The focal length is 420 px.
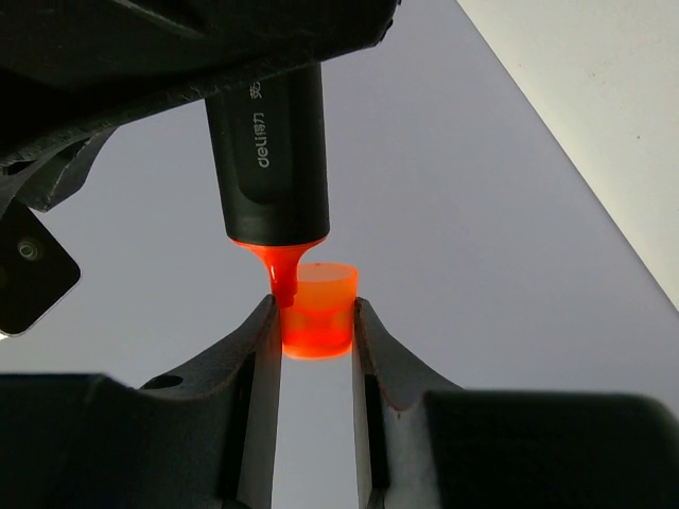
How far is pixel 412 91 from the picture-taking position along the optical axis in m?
0.61

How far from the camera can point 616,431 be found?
3.2cm

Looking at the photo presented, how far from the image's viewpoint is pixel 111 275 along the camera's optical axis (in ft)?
2.06

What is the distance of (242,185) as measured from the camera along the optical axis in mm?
99

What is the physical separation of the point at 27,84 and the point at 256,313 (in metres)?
0.07

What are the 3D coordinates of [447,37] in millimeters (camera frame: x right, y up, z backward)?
(160, 321, -602)

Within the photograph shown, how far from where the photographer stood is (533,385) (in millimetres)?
598

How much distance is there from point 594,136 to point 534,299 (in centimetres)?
23.1

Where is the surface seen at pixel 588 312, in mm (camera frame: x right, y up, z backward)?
(357, -79, -587)

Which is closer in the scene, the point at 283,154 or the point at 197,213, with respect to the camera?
the point at 283,154

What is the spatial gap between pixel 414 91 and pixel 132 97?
0.59 m

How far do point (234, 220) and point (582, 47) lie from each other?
0.48 metres

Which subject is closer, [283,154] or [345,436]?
[283,154]

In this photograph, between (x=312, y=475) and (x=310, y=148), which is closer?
(x=310, y=148)

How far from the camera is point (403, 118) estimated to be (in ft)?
2.01

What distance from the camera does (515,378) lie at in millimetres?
601

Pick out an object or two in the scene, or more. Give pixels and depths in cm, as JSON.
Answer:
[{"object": "orange pen", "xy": [271, 158], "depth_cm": 9.5}, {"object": "orange cap", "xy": [317, 316], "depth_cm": 13.7}]

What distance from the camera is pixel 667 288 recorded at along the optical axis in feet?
1.83
